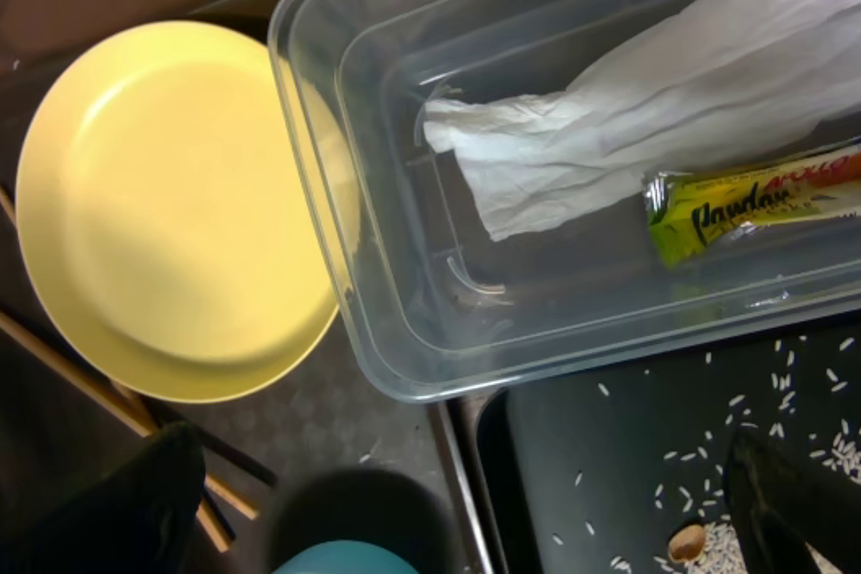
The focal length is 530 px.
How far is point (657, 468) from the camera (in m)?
0.253
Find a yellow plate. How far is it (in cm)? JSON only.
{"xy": [170, 245], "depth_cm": 28.0}
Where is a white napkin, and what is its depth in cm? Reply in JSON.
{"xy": [775, 57], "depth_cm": 20.9}
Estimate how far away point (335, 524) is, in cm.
28.3
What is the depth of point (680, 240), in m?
0.222
